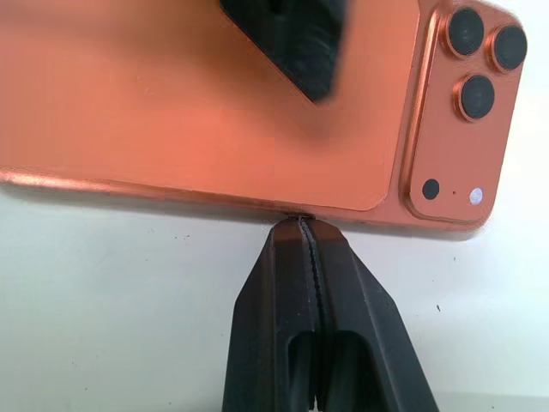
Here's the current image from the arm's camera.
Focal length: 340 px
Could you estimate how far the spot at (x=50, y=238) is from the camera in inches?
3.3
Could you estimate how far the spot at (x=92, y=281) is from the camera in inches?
3.4
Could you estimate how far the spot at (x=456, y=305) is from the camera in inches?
4.6
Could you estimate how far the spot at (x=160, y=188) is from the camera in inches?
3.3
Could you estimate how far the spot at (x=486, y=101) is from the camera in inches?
4.3
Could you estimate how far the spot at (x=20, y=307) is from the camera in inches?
3.1
